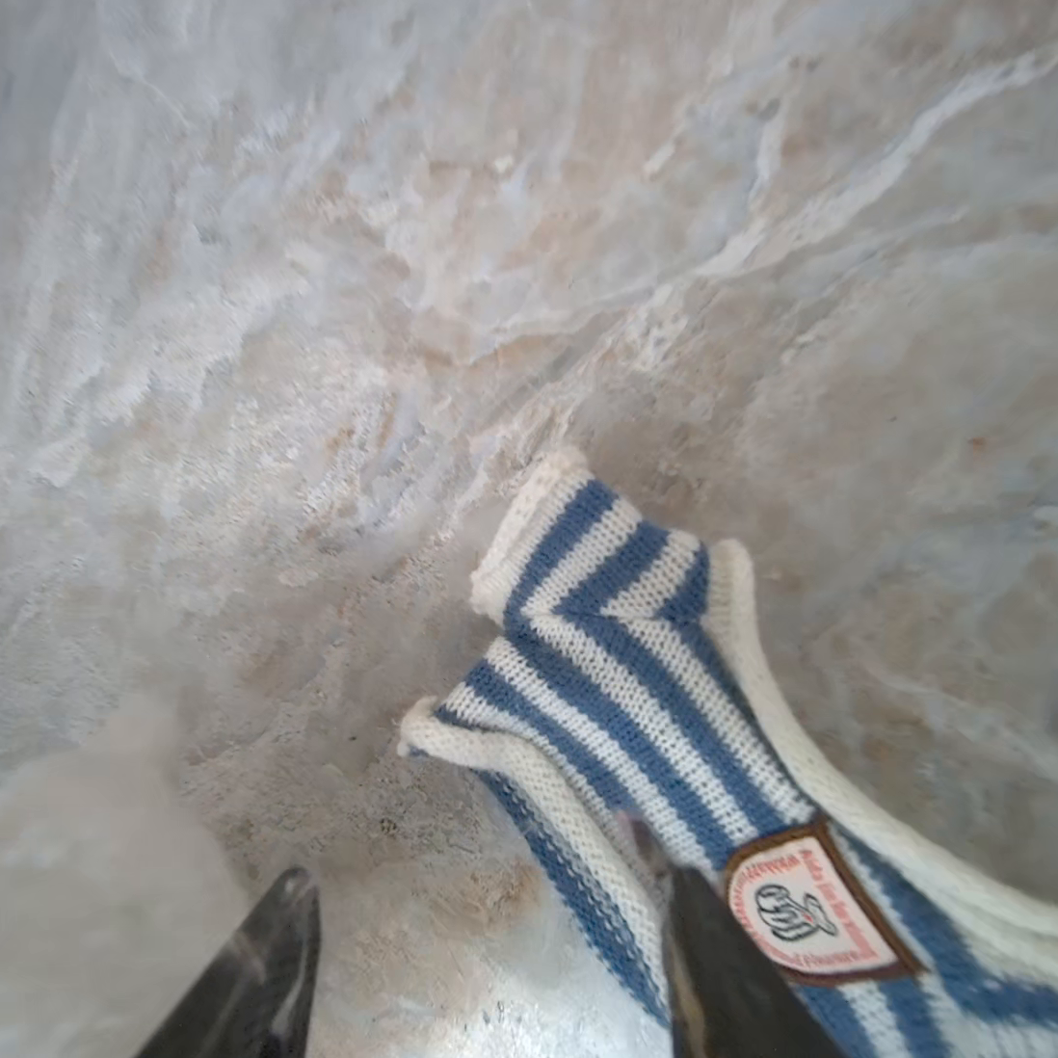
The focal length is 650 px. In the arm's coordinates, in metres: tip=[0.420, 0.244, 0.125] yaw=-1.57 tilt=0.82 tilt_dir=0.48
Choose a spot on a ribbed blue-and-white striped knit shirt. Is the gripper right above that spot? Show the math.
Ribbed blue-and-white striped knit shirt: at (617, 710)
Spot straight below the gripper: (622, 815)
Error right in the image ≈ 0.003 m
Error up in the image ≈ 0.025 m
Image right, in the arm's axes = (cos(yaw), sin(yaw)) = (cos(-1.57), sin(-1.57)) = (0.001, -1.000)
Image up, in the arm's axes = (-sin(yaw), cos(yaw)) = (1.000, 0.001)
Move = error right × image right + error up × image up = 0.003 × (0.001, -1.000) + 0.025 × (1.000, 0.001) = (0.025, -0.003) m
Target = tip + move = (0.420, 0.244) + (0.025, -0.003) = (0.445, 0.241) m
Length of the move = √(0.025² + (-0.003)²) = 0.025 m
Lined up (within 0.02 m)? 0.025 ≥ 0.02, so no
